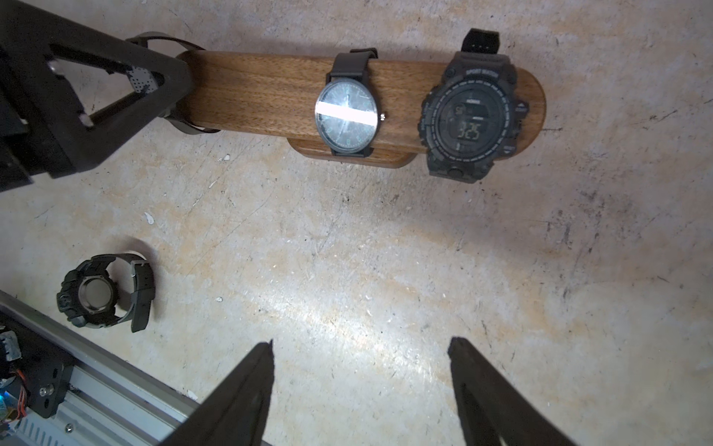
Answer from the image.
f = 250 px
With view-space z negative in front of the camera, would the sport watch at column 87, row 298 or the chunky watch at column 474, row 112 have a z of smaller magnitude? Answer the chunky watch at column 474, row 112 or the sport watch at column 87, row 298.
the chunky watch
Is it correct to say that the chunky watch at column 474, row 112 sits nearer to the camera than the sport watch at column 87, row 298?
yes
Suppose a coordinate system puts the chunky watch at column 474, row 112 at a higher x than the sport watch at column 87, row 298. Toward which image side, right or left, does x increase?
right
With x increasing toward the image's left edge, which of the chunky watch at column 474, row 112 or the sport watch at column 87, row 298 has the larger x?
the sport watch
